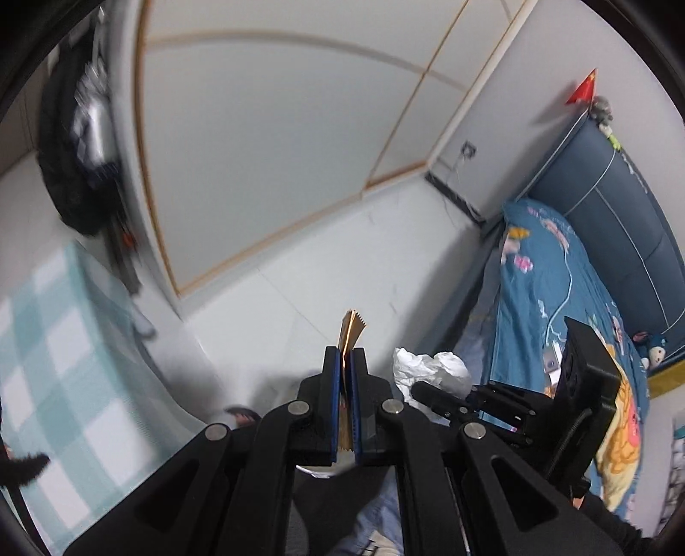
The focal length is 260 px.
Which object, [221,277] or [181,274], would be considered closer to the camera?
[181,274]

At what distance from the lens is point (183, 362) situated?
0.60 metres

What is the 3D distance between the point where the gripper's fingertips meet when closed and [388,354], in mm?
748

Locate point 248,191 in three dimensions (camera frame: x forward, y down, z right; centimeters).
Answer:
(52.9, -22.1, -20.4)

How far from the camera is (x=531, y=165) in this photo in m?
1.08

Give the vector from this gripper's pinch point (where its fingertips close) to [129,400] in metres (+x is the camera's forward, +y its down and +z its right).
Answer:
(0.061, 0.078, -0.220)

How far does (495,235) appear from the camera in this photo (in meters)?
1.10

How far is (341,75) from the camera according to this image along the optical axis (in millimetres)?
417

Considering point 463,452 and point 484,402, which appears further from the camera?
point 484,402

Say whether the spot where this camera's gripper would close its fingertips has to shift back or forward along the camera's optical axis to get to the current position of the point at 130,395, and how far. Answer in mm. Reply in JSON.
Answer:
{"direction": "forward", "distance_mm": 64}

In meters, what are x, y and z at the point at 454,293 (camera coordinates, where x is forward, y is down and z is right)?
(1.045, 0.005, 0.476)

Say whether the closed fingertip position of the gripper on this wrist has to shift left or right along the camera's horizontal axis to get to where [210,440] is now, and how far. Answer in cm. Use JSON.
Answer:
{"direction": "left", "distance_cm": 3.9}

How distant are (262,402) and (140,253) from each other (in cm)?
61.7

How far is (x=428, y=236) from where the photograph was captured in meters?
1.28

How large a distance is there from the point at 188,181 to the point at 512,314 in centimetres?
68.4

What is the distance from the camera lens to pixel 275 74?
318 millimetres

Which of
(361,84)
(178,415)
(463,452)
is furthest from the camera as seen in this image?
(361,84)

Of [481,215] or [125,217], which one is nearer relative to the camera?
[125,217]

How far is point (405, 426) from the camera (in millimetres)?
71

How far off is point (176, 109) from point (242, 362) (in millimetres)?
617

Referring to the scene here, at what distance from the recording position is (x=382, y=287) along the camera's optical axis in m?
0.98

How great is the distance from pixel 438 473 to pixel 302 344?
72.9 cm

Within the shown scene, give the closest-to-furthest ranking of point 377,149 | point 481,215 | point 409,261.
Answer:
point 377,149 → point 409,261 → point 481,215

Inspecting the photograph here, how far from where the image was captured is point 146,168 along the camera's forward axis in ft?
0.92

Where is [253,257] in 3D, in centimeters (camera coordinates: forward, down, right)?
(75.2, -10.4, -26.3)

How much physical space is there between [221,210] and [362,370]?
0.52m

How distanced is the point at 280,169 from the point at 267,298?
398mm
